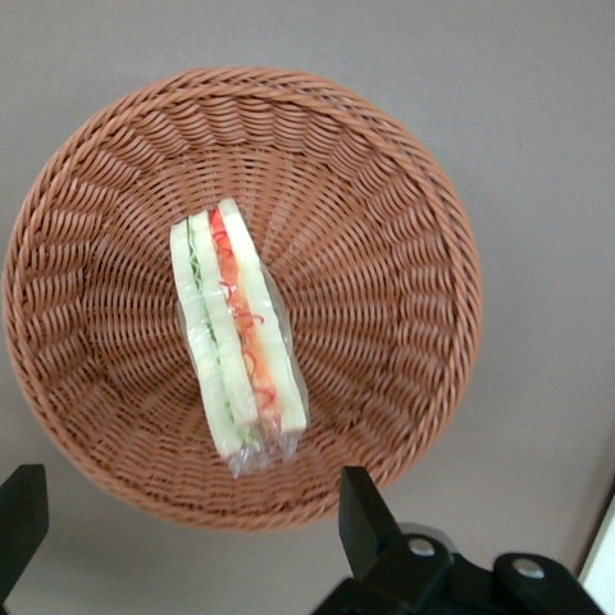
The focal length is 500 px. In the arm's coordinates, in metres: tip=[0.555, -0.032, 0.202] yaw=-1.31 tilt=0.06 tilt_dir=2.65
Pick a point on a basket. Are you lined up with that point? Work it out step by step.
Basket: at (360, 229)
Where the gripper would land: (216, 380)
Gap right in the picture ≈ 0.089 m
Gap up in the picture ≈ 0.071 m
Picture right, in the arm's axes = (cos(yaw), sin(yaw)) = (cos(-1.31), sin(-1.31)) = (0.258, -0.966)
Picture up, in the arm's axes = (-sin(yaw), cos(yaw)) = (0.966, 0.258)
Move = gap right × picture right + gap up × picture up = 0.089 × (0.258, -0.966) + 0.071 × (0.966, 0.258) = (0.092, -0.068) m
Goal = tip + move = (0.555, -0.032) + (0.092, -0.068) = (0.647, -0.100) m
Length of the move = √(0.092² + (-0.068)²) = 0.114 m
Lined up (within 0.02 m)? 0.114 ≥ 0.02, so no
